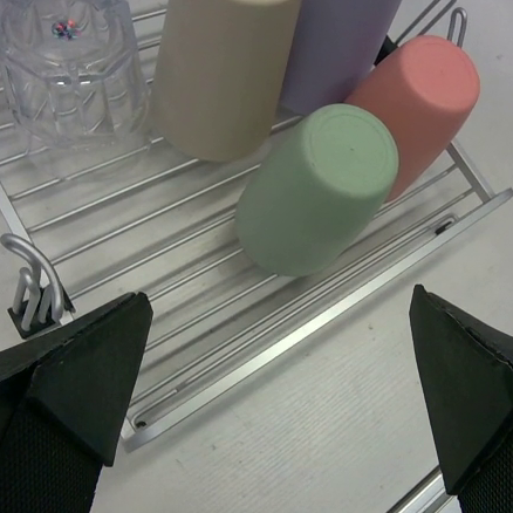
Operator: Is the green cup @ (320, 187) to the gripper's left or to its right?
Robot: right
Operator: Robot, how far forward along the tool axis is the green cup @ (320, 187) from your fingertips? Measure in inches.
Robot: about 3.3 in
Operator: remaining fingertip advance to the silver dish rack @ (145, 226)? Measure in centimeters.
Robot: about 15.5 cm
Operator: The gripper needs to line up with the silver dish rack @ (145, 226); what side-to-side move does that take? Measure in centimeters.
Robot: left: 10.4 cm
